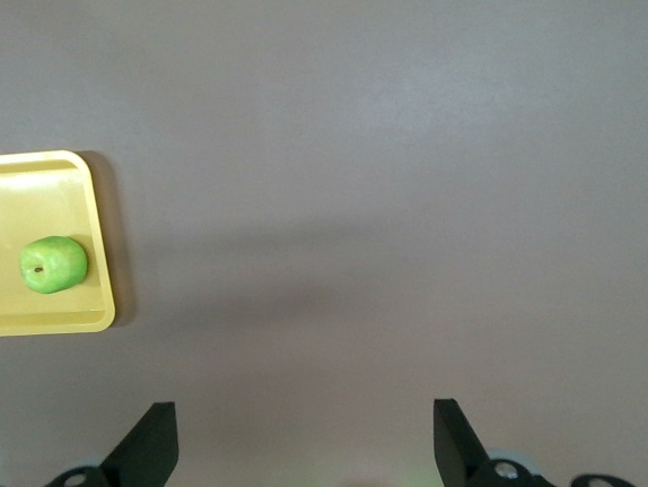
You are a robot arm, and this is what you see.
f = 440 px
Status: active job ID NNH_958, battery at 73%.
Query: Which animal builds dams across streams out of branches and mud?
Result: The beaver
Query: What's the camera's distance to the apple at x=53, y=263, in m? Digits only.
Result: 0.589
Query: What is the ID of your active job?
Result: The active job ID is NNH_958.
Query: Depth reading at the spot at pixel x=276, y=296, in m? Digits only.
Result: 0.637
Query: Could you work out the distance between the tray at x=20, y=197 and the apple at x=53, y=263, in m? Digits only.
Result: 0.135
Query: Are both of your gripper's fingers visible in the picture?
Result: Yes, both dark fingers show at the bottom edge.
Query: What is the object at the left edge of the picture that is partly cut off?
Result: A yellow tray
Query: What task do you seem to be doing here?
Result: It looks like a pick-and-place task with a piece of fruit, though whether I'm about to pick it up or have just put it down isn't clear.
